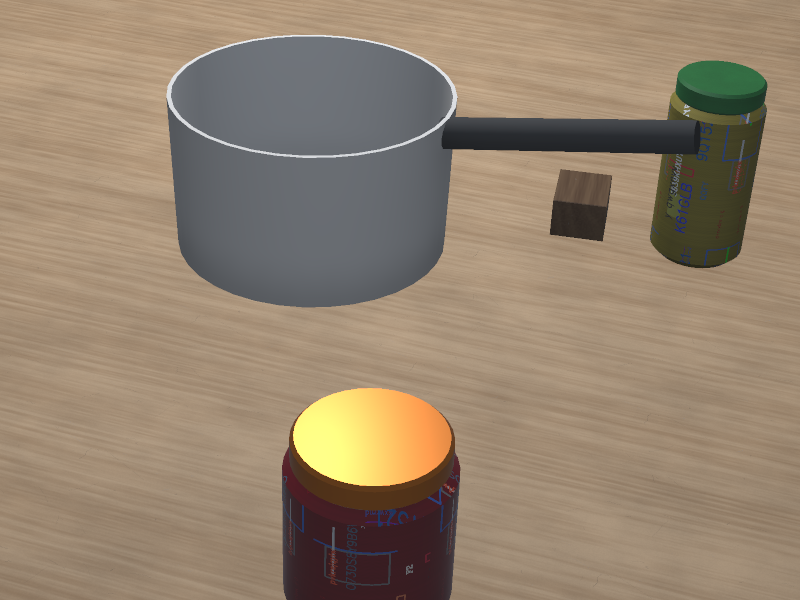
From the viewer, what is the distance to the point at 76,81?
1.292 metres

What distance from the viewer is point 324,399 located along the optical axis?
0.743m

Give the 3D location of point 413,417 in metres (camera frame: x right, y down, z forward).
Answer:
(0.007, 0.058, 0.733)

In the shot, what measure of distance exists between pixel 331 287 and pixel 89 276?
17.2 cm

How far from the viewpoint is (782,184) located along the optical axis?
1.176 m

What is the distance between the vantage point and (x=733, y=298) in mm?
1030

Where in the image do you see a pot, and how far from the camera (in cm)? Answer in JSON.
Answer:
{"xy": [344, 200], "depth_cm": 95.8}

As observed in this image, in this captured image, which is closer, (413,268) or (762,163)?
(413,268)

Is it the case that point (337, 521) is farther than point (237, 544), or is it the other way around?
point (237, 544)

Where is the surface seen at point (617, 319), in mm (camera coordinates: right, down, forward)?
(147, 13, 1002)

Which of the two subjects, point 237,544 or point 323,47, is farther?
point 323,47

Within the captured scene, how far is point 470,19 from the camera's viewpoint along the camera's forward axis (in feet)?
4.739

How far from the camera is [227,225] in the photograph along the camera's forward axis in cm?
98.2

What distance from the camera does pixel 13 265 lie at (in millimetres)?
1033

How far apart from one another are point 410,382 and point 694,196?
25.2 cm

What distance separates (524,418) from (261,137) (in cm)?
35.2

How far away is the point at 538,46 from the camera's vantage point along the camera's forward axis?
139.4 cm

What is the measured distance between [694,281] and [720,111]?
0.126m
